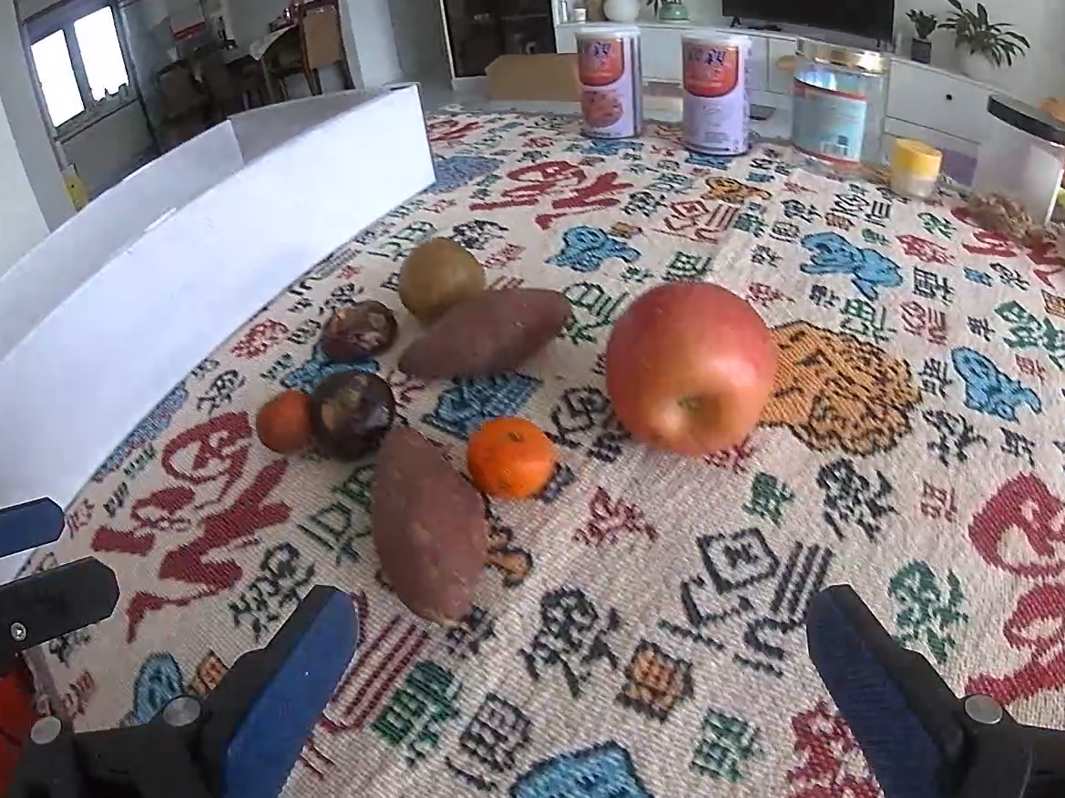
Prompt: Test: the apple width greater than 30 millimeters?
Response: yes

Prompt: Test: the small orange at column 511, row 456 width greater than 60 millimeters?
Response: no

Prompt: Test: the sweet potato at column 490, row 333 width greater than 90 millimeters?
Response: no

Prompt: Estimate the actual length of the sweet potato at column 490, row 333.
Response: 70 millimeters

